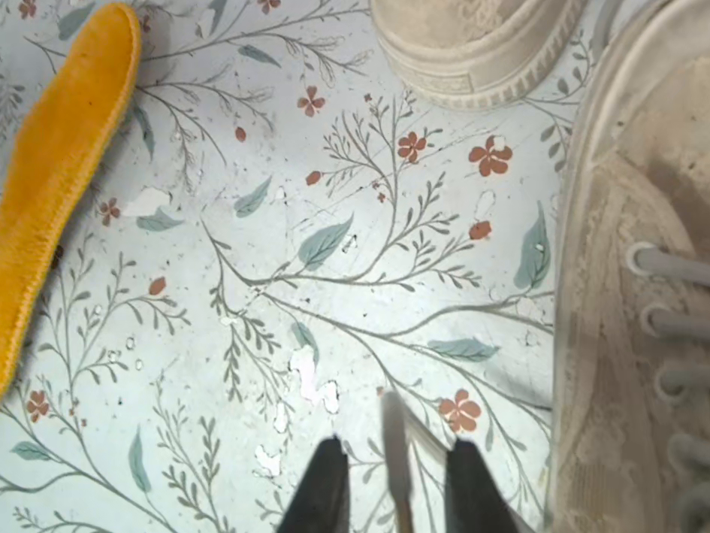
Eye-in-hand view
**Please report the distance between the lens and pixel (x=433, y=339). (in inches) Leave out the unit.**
8.3

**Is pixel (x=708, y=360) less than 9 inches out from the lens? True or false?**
True

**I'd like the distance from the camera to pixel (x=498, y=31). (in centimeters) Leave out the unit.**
15.9

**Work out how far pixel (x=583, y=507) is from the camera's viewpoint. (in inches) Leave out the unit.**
5.4

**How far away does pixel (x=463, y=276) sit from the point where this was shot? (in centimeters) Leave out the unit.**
20.8

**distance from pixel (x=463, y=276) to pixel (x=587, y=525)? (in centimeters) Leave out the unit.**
9.4

